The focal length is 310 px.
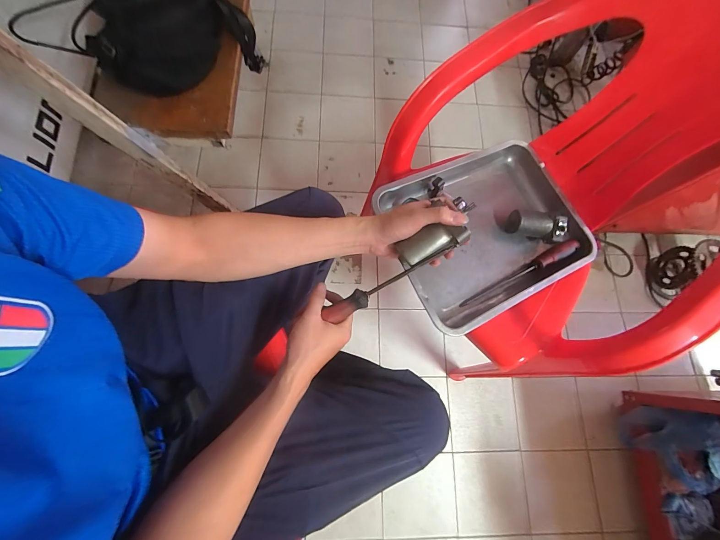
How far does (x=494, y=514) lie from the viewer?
2.734 feet

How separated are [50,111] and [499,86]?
1.343 meters

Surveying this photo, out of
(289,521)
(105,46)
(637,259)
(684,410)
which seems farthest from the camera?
(637,259)

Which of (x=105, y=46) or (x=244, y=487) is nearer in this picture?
(x=244, y=487)

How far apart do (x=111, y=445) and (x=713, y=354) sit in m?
1.463

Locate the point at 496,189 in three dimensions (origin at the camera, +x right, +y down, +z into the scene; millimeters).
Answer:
(300, -178, 678)

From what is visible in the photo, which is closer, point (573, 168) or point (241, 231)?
point (241, 231)

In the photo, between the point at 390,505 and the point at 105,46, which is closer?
the point at 105,46

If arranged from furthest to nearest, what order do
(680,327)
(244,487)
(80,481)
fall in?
(680,327) → (244,487) → (80,481)

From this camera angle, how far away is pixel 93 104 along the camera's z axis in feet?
1.706

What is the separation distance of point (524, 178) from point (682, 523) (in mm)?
915

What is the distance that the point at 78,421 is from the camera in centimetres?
27.0

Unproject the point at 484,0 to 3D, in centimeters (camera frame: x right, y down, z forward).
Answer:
(51.8, -112.0, 128.0)

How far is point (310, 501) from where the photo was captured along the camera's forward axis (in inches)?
14.44

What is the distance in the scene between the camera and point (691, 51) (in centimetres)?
43.3

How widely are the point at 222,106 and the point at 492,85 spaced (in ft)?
3.349

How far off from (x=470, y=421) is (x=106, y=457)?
2.786 ft

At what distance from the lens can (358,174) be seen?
1.044 meters

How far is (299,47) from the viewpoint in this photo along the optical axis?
3.757 ft

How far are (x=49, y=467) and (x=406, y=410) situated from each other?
364mm

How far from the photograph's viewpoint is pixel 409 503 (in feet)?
2.682

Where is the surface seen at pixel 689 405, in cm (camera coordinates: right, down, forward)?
(74.1, 30.6, 69.4)

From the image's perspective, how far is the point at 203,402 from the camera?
34.5cm
